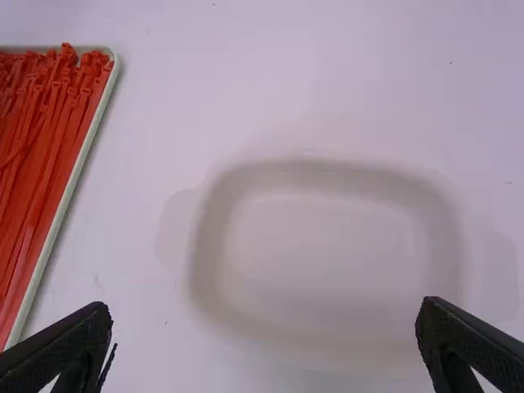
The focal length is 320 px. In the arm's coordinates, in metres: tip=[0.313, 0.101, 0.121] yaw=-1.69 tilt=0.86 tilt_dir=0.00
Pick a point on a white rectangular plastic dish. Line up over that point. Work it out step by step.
White rectangular plastic dish: at (327, 246)
Spot straight below the gripper: (296, 327)
Error right in the image ≈ 0.027 m
Error up in the image ≈ 0.060 m
Image right, in the arm's axes = (cos(yaw), sin(yaw)) = (cos(-1.69), sin(-1.69)) = (-0.119, -0.993)
Image up, in the arm's axes = (-sin(yaw), cos(yaw)) = (0.993, -0.119)
Move = error right × image right + error up × image up = 0.027 × (-0.119, -0.993) + 0.060 × (0.993, -0.119) = (0.056, -0.034) m
New position = tip + move = (0.313, 0.101) + (0.056, -0.034) = (0.369, 0.067) m
Length of the move = √(0.056² + (-0.034)²) = 0.066 m
Already lined up (within 0.02 m)? 0.066 ≥ 0.02, so no
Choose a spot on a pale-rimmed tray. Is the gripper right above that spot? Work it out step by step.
Pale-rimmed tray: at (76, 174)
Spot straight below the gripper: (296, 327)
Error right in the image ≈ -0.205 m
Error up in the image ≈ 0.140 m
Image right, in the arm's axes = (cos(yaw), sin(yaw)) = (cos(-1.69), sin(-1.69)) = (-0.119, -0.993)
Image up, in the arm's axes = (-sin(yaw), cos(yaw)) = (0.993, -0.119)
Move = error right × image right + error up × image up = -0.205 × (-0.119, -0.993) + 0.140 × (0.993, -0.119) = (0.163, 0.187) m
New position = tip + move = (0.313, 0.101) + (0.163, 0.187) = (0.476, 0.288) m
Length of the move = √(0.163² + 0.187²) = 0.248 m
Lined up (within 0.02 m)? 0.248 ≥ 0.02, so no
